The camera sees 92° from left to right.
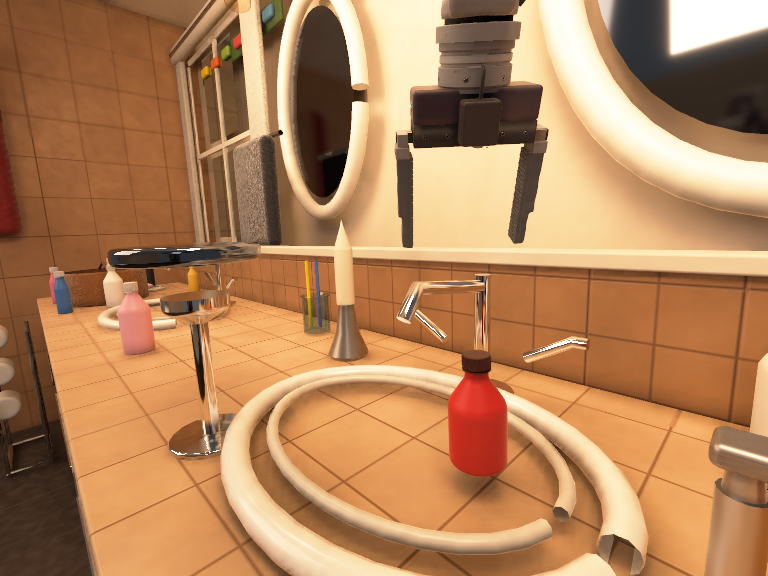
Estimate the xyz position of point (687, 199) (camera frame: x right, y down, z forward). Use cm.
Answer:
(65.8, -19.2, 80.3)

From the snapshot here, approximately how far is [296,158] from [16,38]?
1901 millimetres

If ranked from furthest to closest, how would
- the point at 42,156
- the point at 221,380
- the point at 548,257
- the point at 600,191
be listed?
the point at 42,156
the point at 600,191
the point at 221,380
the point at 548,257

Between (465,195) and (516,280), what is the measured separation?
0.622m

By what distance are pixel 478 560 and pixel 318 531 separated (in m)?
0.159

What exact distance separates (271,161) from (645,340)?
1.459 metres

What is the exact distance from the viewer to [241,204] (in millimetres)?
1760

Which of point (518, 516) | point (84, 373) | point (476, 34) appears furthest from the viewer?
point (84, 373)

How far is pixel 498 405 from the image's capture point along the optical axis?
0.398 m

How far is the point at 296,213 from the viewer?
2.109m

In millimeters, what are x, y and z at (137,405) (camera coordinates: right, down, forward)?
(-455, 217, 683)

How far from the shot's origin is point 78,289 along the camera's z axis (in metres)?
1.687

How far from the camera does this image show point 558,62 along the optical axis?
918 millimetres

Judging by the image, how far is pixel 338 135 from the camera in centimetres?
163.0

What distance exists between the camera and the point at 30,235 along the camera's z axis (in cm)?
228.1

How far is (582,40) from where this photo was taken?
881mm

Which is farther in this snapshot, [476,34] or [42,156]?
[42,156]

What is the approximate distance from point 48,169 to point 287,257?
203.8 cm

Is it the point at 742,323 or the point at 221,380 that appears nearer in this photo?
the point at 742,323

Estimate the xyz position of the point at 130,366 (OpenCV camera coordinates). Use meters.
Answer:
(-0.611, 0.189, 0.894)

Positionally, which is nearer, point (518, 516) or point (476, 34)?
point (476, 34)

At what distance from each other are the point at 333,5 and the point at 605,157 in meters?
1.239

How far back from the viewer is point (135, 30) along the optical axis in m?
2.554
